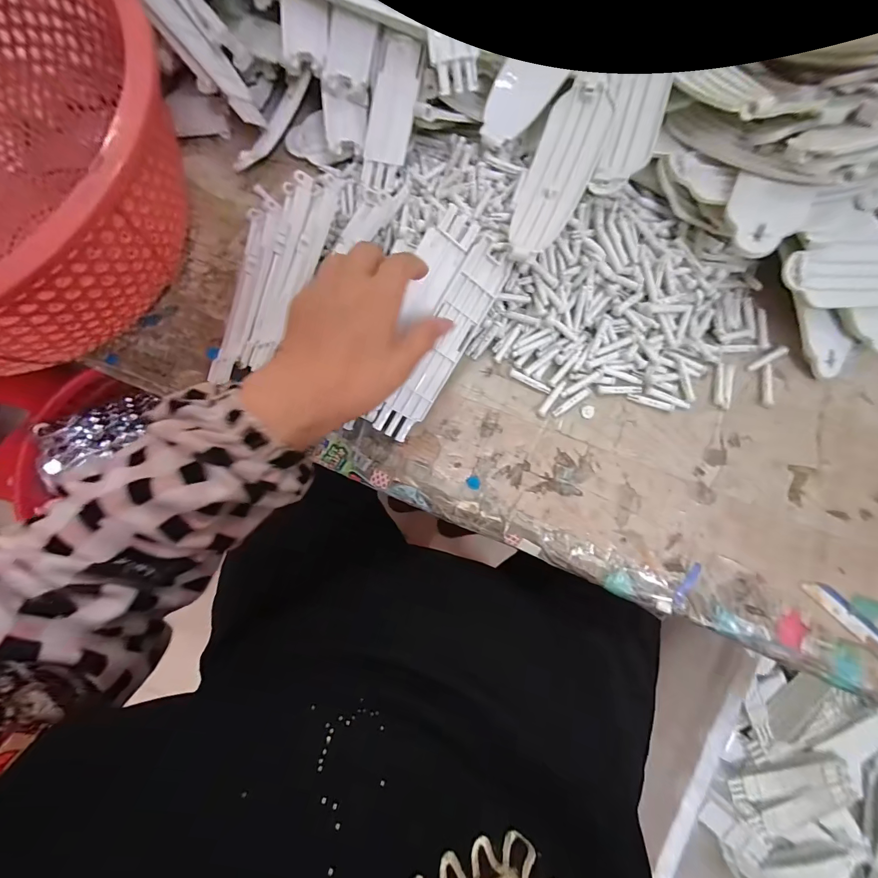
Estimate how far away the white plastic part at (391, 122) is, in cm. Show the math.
Opposite edges: (405, 36), (377, 192)
Real size ≈ 14.3 cm
Size in the image = √((405 - 377)² + (192 - 36)²) = 158 px
Focal length ≈ 380 px
Depth = focal length × real size / size in the image = 380 × 14.3 / 158 = 34.4 cm
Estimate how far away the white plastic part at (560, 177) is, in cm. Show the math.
Opposite edges: (601, 73), (521, 260)
Real size ≈ 16.7 cm
Size in the image = √((601 - 521)² + (260 - 73)²) = 203 px
Depth = focal length × real size / size in the image = 380 × 16.7 / 203 = 31.3 cm
